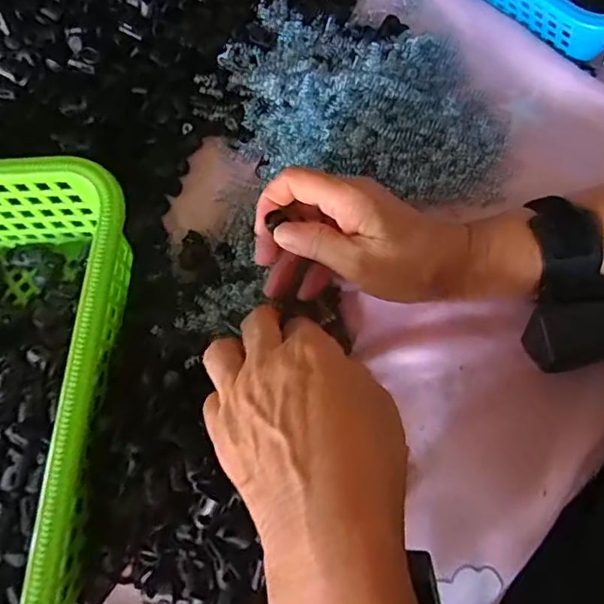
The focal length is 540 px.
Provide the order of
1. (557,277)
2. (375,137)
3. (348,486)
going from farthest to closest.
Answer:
(375,137)
(557,277)
(348,486)

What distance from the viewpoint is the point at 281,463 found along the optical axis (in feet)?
0.81

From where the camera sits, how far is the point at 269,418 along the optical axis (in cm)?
26.1

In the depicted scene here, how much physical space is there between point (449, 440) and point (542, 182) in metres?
0.19

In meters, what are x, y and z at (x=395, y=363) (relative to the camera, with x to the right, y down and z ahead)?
(0.063, 0.037, 0.358)

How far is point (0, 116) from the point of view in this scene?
0.39 metres

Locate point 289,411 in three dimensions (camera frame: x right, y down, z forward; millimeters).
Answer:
(-3, 45, 257)

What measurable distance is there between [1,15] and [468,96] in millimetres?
330

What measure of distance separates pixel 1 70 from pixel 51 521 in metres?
0.28

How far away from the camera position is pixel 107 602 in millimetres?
372

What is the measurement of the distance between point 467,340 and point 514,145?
0.15 meters

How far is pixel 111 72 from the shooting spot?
400 millimetres

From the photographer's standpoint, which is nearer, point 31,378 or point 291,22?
point 31,378

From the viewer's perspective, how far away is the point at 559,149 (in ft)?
1.22

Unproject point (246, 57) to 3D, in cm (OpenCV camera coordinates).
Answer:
(-4.2, -19.1, 40.8)

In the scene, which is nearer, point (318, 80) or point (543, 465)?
point (543, 465)

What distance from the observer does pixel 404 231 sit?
297 mm

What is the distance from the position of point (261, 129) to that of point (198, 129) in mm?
55

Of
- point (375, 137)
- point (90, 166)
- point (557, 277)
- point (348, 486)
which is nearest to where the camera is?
point (348, 486)

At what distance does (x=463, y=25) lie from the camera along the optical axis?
401 millimetres

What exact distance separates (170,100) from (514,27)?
0.28m

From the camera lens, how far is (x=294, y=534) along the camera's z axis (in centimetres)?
23.1

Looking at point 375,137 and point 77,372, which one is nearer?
point 77,372
